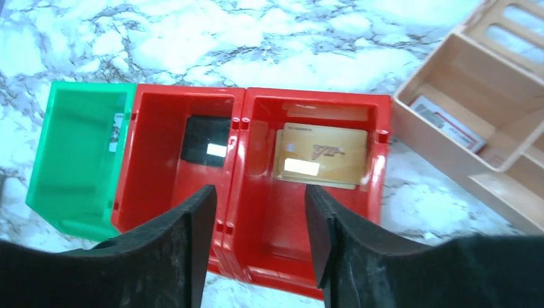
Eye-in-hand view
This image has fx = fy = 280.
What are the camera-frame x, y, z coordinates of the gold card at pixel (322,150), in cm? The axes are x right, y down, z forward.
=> (5.0, -0.6, 28.8)
